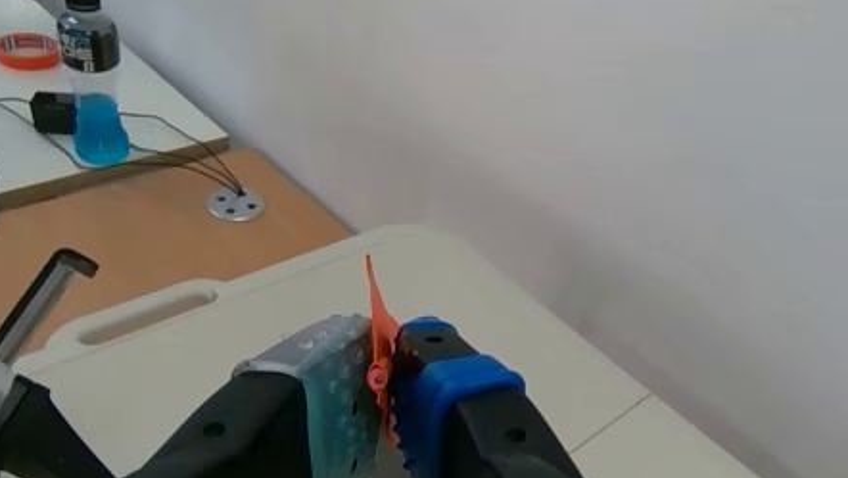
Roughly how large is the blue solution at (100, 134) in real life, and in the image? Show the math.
Real size ≈ 8.9 cm
Edge pixels: (100, 95), (100, 164)
Size in the image = 164 − 95 = 69 px
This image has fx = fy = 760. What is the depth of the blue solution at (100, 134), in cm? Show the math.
Depth = focal length × real size / size in the image = 760 × 8.9 / 69 = 98.0 cm
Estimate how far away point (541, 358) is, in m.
0.584
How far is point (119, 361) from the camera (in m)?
0.501
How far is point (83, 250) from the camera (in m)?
0.889
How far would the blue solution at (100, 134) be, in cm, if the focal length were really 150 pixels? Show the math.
Depth = focal length × real size / size in the image = 150 × 8.9 / 69 = 19.3 cm
